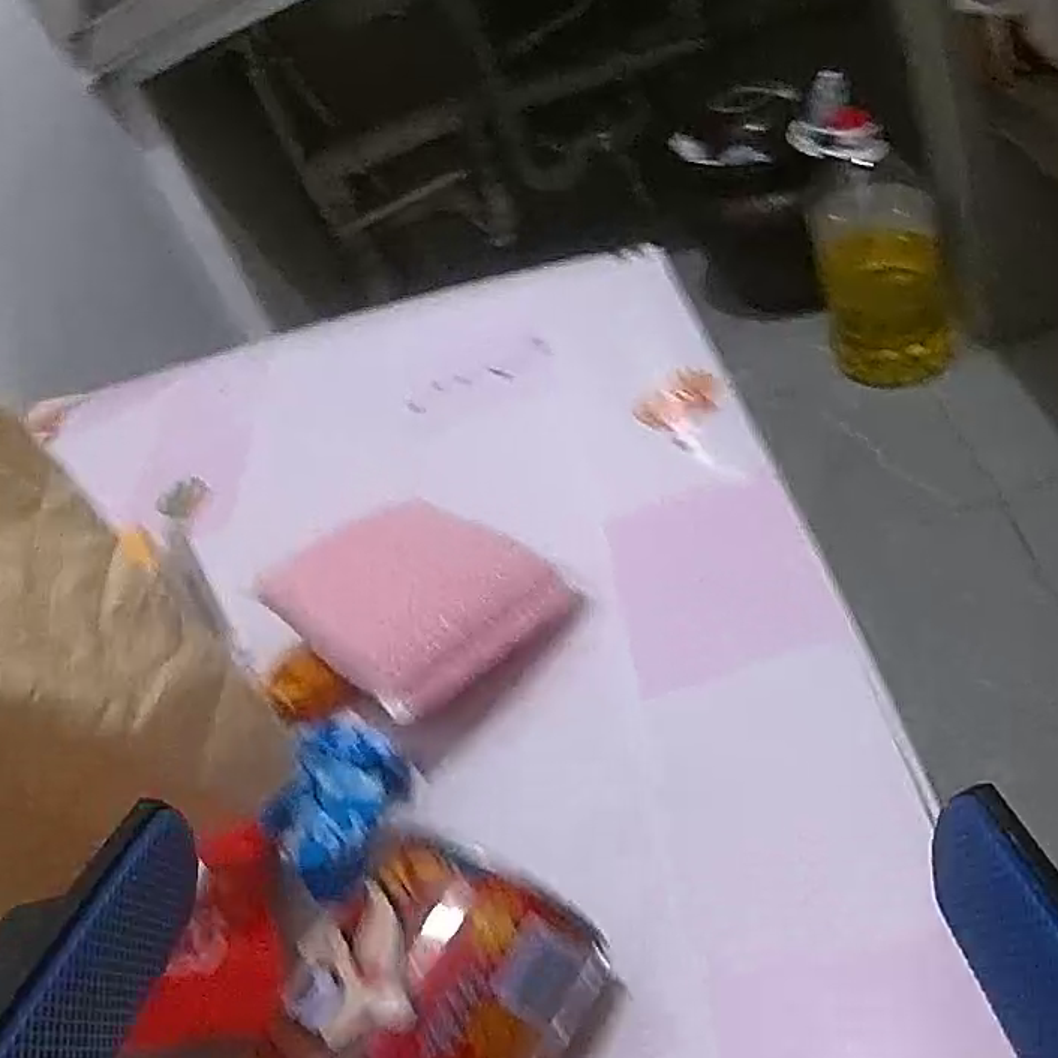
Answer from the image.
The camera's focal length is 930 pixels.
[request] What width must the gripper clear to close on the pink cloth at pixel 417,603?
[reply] ~8.1 cm
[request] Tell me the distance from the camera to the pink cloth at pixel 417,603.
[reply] ~32.9 cm
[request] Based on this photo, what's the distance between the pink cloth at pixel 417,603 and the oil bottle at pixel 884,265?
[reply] ~92.4 cm
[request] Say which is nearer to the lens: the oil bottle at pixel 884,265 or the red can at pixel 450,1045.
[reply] the red can
